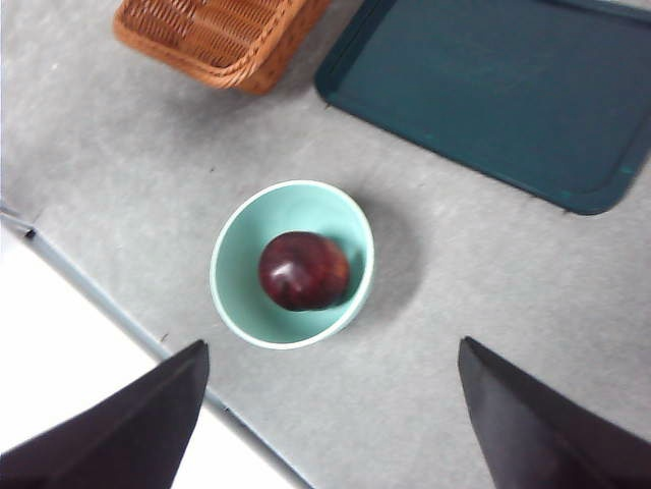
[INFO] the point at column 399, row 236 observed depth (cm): 35.2
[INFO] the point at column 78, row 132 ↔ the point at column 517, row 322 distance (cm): 48.2
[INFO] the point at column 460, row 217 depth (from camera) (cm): 34.1
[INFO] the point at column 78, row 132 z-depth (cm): 50.7
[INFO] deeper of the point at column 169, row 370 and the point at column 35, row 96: point at column 35, row 96
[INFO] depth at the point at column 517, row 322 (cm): 30.6
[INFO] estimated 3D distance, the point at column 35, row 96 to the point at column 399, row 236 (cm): 48.8
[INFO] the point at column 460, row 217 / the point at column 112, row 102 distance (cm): 39.8
